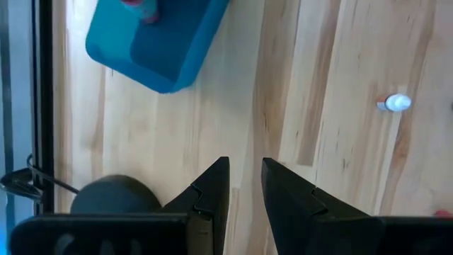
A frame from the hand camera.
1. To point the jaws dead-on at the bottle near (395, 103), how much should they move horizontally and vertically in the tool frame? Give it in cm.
right by 16.5 centimetres, up by 0.1 centimetres
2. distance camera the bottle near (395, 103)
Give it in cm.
23.9 centimetres
